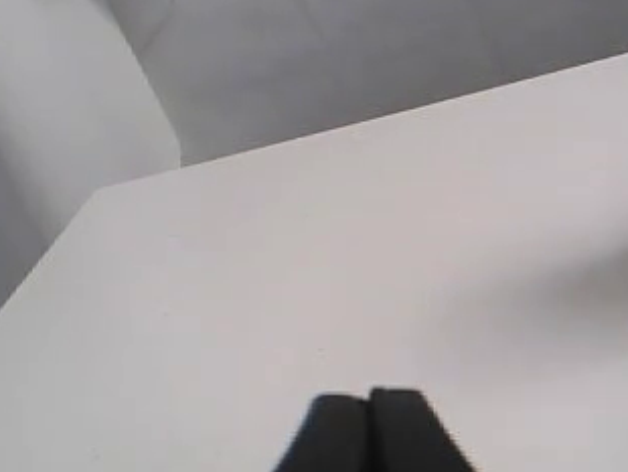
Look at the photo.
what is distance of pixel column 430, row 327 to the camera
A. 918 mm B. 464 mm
B.
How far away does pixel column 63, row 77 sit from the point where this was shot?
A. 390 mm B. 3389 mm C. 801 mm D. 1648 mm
C.
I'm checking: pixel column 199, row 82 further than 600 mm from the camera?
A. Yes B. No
A.
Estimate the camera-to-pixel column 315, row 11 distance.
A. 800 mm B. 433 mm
A.
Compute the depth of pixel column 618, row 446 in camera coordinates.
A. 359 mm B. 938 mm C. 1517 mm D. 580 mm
A.
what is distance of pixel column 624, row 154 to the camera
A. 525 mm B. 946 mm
A.
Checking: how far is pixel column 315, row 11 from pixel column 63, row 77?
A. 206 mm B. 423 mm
A.
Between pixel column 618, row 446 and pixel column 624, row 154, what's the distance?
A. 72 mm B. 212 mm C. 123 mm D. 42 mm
B.
